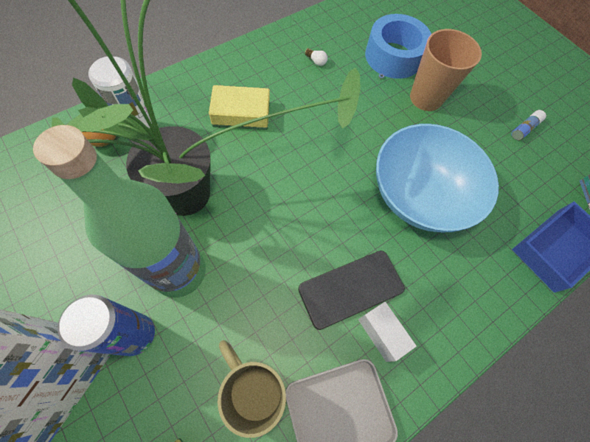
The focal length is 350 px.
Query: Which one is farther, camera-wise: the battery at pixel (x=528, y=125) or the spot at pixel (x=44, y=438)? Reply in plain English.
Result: Checking the battery at pixel (x=528, y=125) against the spot at pixel (x=44, y=438), the farther from the camera turns out to be the battery at pixel (x=528, y=125).
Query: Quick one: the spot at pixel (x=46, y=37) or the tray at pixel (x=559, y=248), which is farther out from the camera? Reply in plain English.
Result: Of the pair the tray at pixel (x=559, y=248) and the spot at pixel (x=46, y=37), the one farther out is the spot at pixel (x=46, y=37).
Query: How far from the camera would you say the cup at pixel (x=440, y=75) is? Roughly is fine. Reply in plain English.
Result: Measured from the camera, the cup at pixel (x=440, y=75) is 552 mm away.
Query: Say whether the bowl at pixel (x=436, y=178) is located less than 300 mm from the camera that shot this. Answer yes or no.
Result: No.
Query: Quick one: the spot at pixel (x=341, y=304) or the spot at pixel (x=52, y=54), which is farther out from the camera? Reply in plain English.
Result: Measured from the camera, the farther of the spot at pixel (x=52, y=54) and the spot at pixel (x=341, y=304) is the spot at pixel (x=52, y=54).
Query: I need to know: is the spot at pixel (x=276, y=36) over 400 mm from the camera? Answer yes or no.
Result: Yes.
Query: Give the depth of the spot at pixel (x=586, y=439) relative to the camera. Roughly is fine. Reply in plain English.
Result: The scene depth at the spot at pixel (x=586, y=439) is 1139 mm.
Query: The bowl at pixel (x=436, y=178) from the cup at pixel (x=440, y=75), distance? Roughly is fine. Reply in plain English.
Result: A straight line from the bowl at pixel (x=436, y=178) to the cup at pixel (x=440, y=75) would be 161 mm long.
